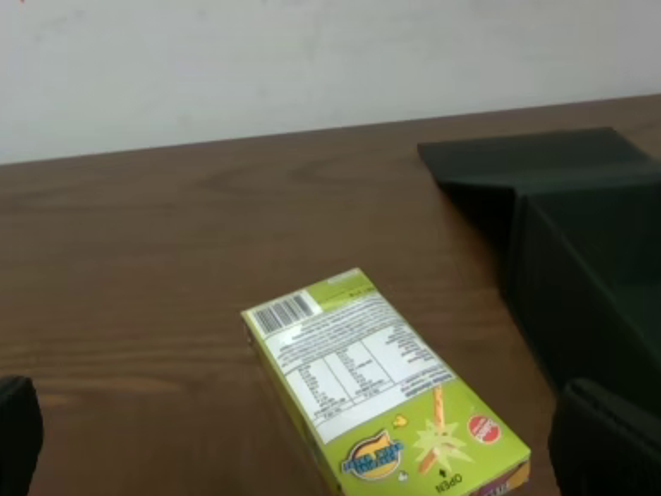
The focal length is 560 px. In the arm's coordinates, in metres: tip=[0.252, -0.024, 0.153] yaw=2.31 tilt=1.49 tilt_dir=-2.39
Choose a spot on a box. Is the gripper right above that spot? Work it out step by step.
Box: pixel (418, 452)
Going straight down, the gripper lands: below the picture
Error right in the picture ≈ 0.045 m
Error up in the picture ≈ 0.090 m
Picture right, in the arm's axes = (cos(yaw), sin(yaw)) = (cos(2.31), sin(2.31)) = (-0.674, 0.739)
Picture up, in the arm's axes = (-sin(yaw), cos(yaw)) = (-0.739, -0.674)
Move = error right × picture right + error up × picture up = 0.045 × (-0.674, 0.739) + 0.090 × (-0.739, -0.674) = (-0.097, -0.027) m
New position = tip + move = (0.252, -0.024) + (-0.097, -0.027) = (0.155, -0.051) m
Distance to move = √((-0.097)² + (-0.027)²) = 0.101 m
Lined up (within 0.02 m)? 0.101 ≥ 0.02, so no
